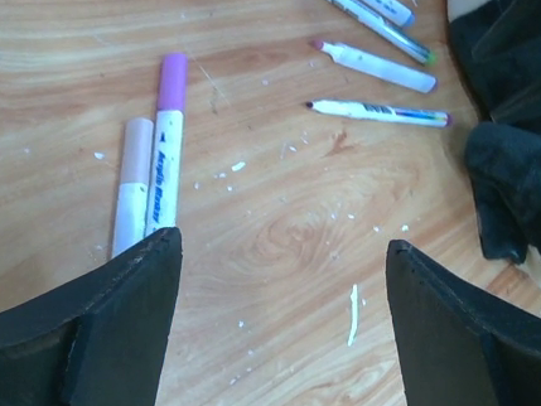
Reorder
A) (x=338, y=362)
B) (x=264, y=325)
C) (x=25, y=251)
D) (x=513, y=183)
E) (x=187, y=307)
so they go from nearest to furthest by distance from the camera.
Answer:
1. (x=25, y=251)
2. (x=187, y=307)
3. (x=264, y=325)
4. (x=338, y=362)
5. (x=513, y=183)

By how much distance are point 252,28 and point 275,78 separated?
3.1 cm

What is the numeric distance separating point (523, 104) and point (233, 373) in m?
0.191

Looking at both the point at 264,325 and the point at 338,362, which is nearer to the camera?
the point at 264,325

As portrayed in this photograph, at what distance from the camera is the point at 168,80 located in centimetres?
23.3

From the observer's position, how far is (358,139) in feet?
1.013

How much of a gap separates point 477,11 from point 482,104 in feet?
0.239

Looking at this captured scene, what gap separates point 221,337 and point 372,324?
3.88 inches

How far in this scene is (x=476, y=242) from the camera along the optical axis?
358 mm

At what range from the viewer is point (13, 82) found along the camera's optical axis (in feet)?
0.663

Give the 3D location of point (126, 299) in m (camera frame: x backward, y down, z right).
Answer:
(-0.101, 0.019, -0.029)

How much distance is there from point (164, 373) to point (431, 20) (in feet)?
1.055

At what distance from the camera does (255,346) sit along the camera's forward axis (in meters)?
0.243

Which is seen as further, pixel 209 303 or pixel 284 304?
pixel 284 304

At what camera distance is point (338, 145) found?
0.977 feet

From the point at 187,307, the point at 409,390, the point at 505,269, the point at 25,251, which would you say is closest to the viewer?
the point at 409,390

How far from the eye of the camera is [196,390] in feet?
0.732

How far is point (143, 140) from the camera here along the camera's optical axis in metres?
0.220

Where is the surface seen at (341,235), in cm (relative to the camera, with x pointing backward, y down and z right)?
(-28.6, 1.8, 4.1)

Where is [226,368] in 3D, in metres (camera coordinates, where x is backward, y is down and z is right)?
(-0.233, 0.077, -0.020)

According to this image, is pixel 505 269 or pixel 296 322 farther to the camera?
pixel 505 269

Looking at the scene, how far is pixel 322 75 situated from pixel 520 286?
0.757 ft

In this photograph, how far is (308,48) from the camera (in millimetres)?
298
